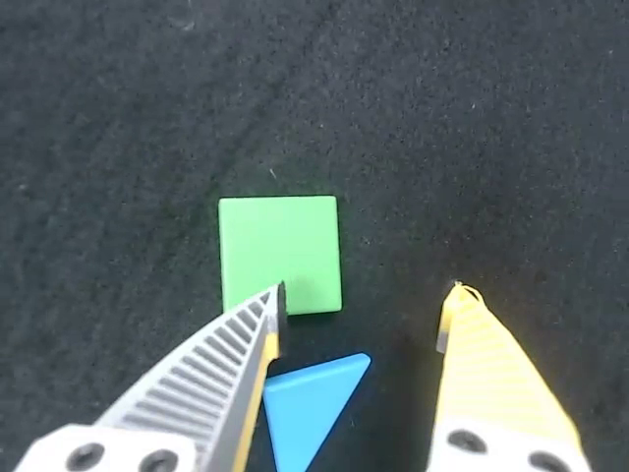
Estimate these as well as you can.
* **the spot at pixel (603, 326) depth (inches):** 6.4
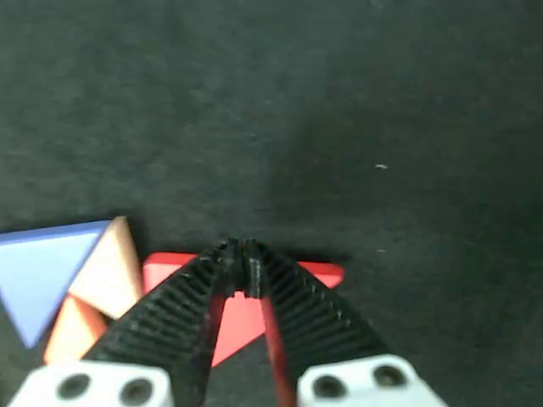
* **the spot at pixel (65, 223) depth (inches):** 5.3
